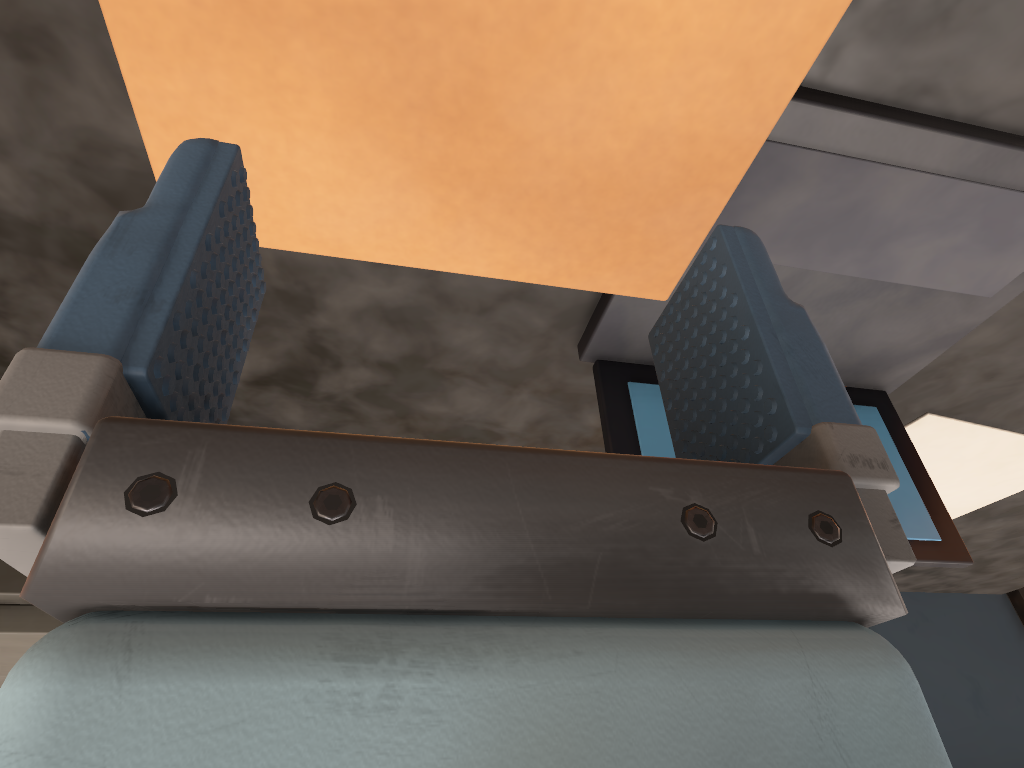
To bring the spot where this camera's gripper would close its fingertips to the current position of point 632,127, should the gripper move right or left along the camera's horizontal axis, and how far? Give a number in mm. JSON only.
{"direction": "right", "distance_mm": 50}

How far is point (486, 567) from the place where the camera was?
0.061 meters

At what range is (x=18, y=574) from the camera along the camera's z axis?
387 mm

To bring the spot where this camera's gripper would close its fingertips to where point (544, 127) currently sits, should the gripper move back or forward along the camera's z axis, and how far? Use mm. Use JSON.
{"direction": "forward", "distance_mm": 75}

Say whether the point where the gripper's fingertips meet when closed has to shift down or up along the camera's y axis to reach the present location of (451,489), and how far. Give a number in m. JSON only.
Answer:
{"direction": "down", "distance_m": 0.040}

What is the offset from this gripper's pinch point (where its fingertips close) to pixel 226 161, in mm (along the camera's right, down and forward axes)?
(-43, -10, -28)

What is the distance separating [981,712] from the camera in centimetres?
107.3

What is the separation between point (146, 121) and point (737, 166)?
21.2cm

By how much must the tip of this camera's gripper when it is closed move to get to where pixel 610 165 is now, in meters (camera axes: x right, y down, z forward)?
(0.044, -0.054, 0.088)

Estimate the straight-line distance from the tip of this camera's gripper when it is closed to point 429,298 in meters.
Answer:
0.246

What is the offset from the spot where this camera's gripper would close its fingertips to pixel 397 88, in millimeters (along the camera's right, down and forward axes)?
(-31, -69, 62)

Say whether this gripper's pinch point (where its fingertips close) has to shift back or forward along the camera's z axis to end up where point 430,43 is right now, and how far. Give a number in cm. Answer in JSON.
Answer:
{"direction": "forward", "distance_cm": 5.1}

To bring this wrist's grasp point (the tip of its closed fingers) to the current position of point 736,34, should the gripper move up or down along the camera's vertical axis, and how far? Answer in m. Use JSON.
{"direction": "up", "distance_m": 0.082}

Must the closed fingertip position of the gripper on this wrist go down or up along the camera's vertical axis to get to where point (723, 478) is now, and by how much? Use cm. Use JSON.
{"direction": "down", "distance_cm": 4.1}

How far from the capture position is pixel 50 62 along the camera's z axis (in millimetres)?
244

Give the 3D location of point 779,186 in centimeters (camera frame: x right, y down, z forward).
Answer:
(13.6, -10.0, 29.1)

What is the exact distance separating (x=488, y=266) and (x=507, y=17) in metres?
0.101

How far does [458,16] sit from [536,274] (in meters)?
0.110

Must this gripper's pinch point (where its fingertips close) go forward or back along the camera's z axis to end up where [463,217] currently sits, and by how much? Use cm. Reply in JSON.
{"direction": "forward", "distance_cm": 10.5}

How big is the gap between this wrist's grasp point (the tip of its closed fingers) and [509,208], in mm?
111
